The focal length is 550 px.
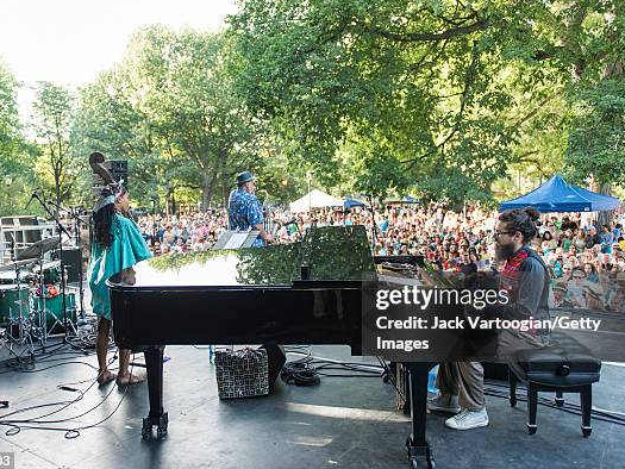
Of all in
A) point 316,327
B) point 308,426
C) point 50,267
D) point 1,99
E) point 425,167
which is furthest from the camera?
point 1,99

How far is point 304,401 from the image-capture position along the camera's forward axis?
4753mm

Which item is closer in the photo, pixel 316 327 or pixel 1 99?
pixel 316 327

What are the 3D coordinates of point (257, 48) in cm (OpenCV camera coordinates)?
(-105, -355, 1054)

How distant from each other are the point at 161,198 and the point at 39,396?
29981 millimetres

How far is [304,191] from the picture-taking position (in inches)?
1594

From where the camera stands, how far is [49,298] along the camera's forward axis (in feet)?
23.3

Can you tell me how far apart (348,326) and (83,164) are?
28993mm

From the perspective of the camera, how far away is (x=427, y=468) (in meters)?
3.52

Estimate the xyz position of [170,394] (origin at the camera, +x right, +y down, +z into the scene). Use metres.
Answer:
(-1.28, 1.45, 4.97)

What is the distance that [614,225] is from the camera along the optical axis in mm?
14310

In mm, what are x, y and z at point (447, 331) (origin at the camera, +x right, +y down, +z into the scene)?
(830, 599, 3442)

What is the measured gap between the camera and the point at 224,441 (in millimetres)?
3957

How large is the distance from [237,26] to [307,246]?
7.90m

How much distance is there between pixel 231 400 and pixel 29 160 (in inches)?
1125

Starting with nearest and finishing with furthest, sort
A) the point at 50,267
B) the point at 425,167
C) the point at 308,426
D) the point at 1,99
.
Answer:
the point at 308,426 → the point at 50,267 → the point at 425,167 → the point at 1,99

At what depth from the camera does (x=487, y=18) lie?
10.4m

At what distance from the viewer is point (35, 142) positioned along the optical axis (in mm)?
29142

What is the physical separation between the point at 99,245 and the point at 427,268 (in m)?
2.82

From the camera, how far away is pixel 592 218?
13.2 m

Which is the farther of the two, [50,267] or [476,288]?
[50,267]

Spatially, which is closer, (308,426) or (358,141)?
(308,426)

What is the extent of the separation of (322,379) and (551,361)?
217cm
